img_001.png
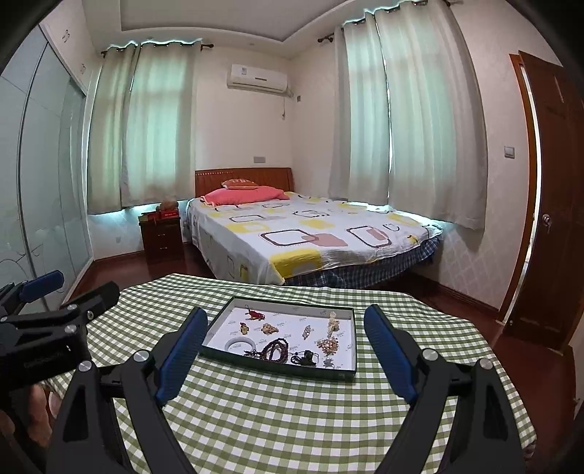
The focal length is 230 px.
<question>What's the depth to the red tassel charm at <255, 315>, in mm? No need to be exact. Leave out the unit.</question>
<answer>572</answer>
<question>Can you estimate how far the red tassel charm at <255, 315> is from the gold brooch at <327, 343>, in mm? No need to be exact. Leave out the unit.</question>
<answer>208</answer>
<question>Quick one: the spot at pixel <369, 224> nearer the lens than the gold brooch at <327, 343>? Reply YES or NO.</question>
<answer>NO</answer>
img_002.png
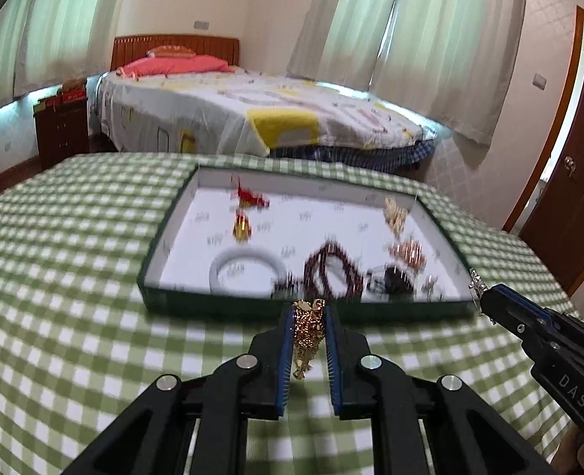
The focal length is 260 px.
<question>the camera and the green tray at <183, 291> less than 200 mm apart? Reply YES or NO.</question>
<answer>YES</answer>
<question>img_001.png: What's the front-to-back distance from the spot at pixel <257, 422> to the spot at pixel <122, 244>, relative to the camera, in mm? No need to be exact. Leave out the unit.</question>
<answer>1933</answer>
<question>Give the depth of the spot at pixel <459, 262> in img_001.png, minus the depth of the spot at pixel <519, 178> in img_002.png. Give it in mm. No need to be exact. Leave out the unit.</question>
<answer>202</answer>
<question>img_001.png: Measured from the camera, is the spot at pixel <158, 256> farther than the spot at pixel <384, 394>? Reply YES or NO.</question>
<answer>YES</answer>
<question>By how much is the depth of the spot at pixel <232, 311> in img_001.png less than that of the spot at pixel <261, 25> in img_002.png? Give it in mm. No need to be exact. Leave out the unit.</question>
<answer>1421</answer>
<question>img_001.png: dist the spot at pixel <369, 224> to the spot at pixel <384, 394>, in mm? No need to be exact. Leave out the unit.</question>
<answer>1191</answer>
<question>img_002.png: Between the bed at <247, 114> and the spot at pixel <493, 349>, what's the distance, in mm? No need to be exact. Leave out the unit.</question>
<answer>573</answer>
